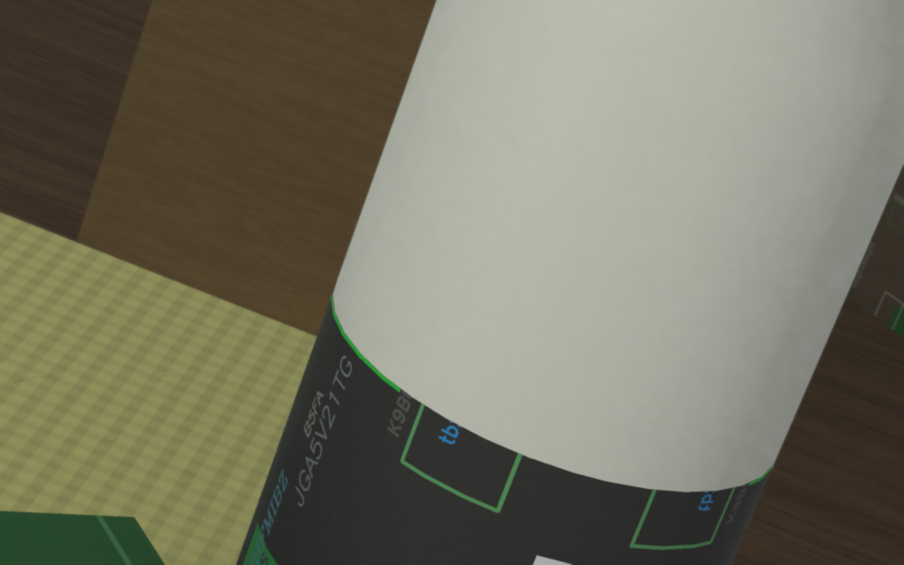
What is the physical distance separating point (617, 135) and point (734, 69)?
0.02 m

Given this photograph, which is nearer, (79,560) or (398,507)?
(398,507)

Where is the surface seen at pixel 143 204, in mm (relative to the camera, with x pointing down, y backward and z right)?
(-60, -2138, -237)

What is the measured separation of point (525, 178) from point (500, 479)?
5.4 centimetres

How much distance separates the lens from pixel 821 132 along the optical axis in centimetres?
46.0

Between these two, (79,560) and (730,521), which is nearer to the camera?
(730,521)

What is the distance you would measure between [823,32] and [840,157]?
0.074ft

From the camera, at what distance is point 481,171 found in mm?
470

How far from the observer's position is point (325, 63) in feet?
6.81

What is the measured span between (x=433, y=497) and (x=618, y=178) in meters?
0.07

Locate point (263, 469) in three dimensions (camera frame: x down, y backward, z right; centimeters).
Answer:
(5.3, -78.9, -5.3)

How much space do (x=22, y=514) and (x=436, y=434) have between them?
0.11 m

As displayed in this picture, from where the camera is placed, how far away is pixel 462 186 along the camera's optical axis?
1.553ft

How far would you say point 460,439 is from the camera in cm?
48.1

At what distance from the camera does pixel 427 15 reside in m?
2.05

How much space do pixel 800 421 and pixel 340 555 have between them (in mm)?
2501

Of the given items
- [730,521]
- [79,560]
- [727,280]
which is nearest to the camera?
[727,280]

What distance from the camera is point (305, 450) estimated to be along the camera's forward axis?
50.7 cm

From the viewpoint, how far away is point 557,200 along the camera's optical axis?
46.3 centimetres

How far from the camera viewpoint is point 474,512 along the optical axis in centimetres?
48.4

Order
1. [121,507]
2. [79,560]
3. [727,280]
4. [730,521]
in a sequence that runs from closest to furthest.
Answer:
[727,280]
[730,521]
[79,560]
[121,507]

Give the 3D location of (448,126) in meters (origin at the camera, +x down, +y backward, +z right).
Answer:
(-0.027, -0.476, -0.001)
